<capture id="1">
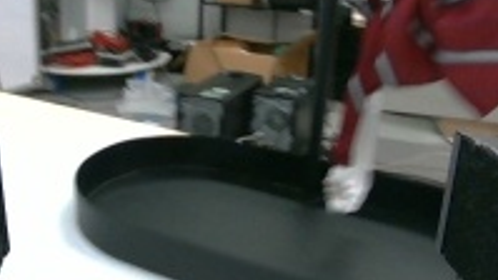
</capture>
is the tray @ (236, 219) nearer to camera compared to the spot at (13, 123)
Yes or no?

yes

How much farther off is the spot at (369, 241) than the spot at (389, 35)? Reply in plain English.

Around 5.2 centimeters, I think.

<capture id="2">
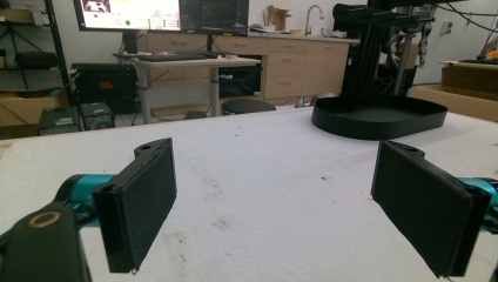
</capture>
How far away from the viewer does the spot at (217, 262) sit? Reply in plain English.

Close to 16.7 centimeters.

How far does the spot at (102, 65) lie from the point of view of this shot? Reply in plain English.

215.4 centimeters, roughly.

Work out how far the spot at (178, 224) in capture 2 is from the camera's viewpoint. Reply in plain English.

The camera is 20.0 centimeters from the spot at (178, 224) in capture 2.

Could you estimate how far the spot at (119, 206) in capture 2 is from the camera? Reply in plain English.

It's roughly 6.3 centimeters from the lens.

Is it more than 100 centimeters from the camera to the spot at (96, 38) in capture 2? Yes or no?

yes

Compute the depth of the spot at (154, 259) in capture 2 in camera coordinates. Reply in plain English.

16.7 centimeters or so.

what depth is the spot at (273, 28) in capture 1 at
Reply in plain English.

Approximately 334.5 centimeters.

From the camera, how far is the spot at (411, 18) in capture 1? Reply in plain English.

Roughly 31.5 centimeters from the viewpoint.

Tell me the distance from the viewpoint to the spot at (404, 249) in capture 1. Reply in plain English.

Estimated at 36.8 centimeters.

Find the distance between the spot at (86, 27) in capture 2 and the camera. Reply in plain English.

Estimated at 144.0 centimeters.

